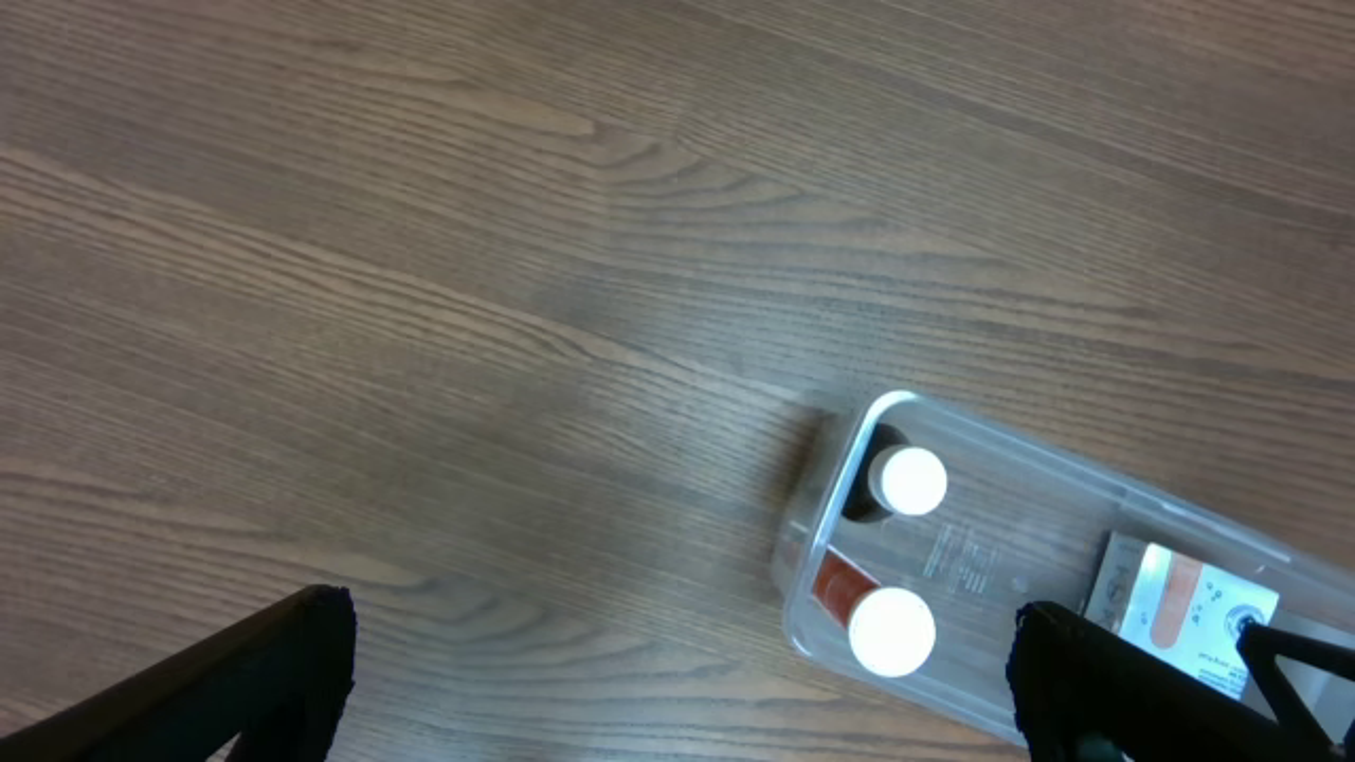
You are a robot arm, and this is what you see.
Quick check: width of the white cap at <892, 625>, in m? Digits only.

0.034

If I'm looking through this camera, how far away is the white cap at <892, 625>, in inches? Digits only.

10.5

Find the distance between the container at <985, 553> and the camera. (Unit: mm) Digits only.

416

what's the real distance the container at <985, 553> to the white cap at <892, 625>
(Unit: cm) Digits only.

18.1

